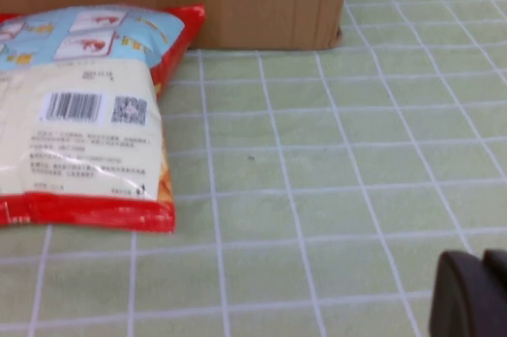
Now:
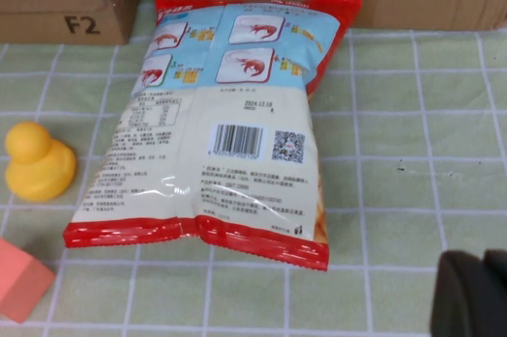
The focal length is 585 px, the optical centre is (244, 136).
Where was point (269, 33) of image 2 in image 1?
[111, 21]
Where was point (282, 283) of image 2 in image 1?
[127, 269]
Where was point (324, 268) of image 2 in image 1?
[171, 230]
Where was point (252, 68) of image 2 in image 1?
[91, 46]
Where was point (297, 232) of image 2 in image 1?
[139, 192]
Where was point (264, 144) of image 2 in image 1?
[103, 108]
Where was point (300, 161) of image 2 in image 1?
[142, 123]
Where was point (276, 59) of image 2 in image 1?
[117, 37]
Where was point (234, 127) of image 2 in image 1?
[70, 95]
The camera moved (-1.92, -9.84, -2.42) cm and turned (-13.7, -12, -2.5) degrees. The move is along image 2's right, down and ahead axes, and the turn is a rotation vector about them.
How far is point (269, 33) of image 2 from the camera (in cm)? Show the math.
Match in image 1: (111, 21)
Lens distortion: small
With the camera's turn undone = (111, 21) rotated by (13.7, 12, 2.5) degrees = (239, -133)
Parallax in y = -133 - 33 = -166 px
Pixels from centre = -133 - 136 = -269 px
Depth = (focal length * move down - pixels from centre * move ahead) / parallax = (585 * (-9.84) - (-269) * (-2.42)) / (-166) = (-5756.4 - 650.98) / (-166) = -6407.38 / (-166) = 38.6 cm
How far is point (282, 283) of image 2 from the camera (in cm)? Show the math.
Match in image 1: (127, 269)
Lens distortion: small
With the camera's turn undone = (127, 269) rotated by (13.7, 12, 2.5) degrees = (250, 123)
Parallax in y = 123 - 283 = -160 px
Pixels from centre = 123 - 136 = -13 px
Depth = (focal length * move down - pixels from centre * move ahead) / parallax = (585 * (-9.84) - (-13) * (-2.42)) / (-160) = (-5756.4 - 31.46) / (-160) = -5787.86 / (-160) = 36.2 cm
